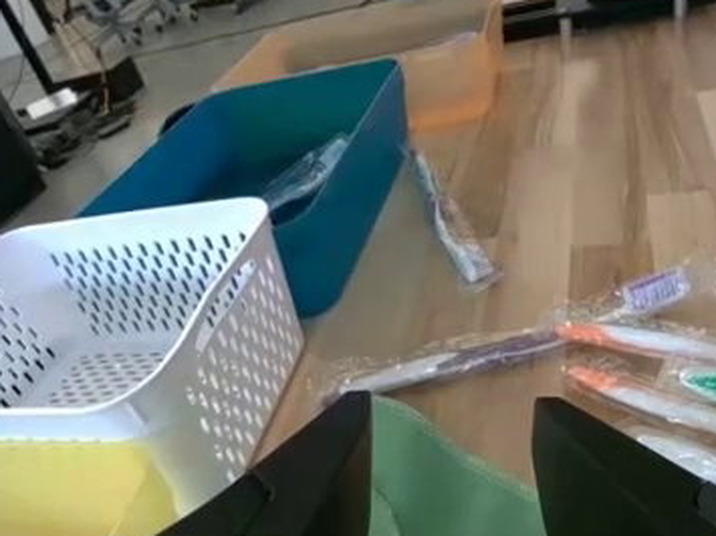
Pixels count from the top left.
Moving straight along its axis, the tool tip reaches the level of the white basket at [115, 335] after 11 inches.
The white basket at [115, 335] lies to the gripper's left.
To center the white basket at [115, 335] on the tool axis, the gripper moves 7 inches to the left and 4 inches down.
